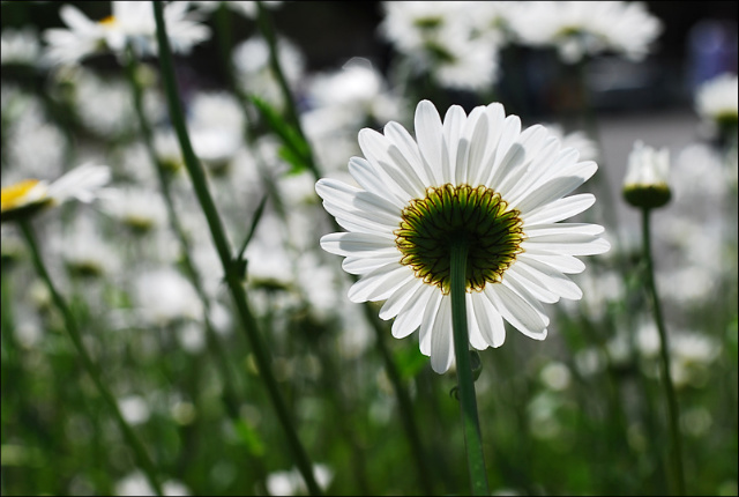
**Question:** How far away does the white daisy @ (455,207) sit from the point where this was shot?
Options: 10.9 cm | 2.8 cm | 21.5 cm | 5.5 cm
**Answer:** 21.5 cm

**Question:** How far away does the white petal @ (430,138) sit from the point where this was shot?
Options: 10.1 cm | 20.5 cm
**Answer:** 20.5 cm

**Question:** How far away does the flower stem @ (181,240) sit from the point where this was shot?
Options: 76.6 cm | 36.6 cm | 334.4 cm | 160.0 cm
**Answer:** 36.6 cm

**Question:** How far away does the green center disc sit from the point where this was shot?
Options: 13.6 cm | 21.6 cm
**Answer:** 21.6 cm

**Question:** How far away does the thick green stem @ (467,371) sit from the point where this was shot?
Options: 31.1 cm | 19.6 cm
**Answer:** 19.6 cm

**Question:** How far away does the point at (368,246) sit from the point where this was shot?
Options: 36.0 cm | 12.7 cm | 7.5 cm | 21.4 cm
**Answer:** 21.4 cm

